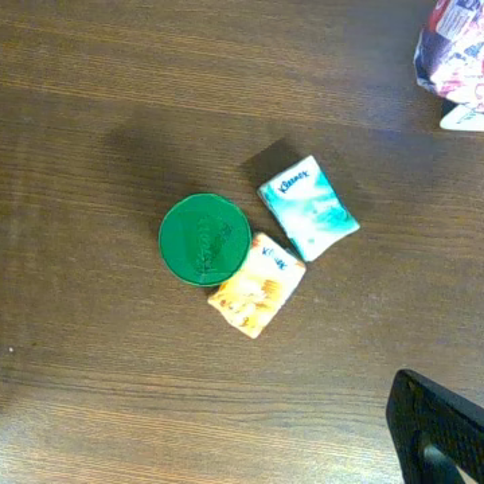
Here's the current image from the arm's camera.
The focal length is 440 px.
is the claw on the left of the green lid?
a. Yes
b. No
a.

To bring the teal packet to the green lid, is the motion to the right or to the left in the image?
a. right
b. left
b.

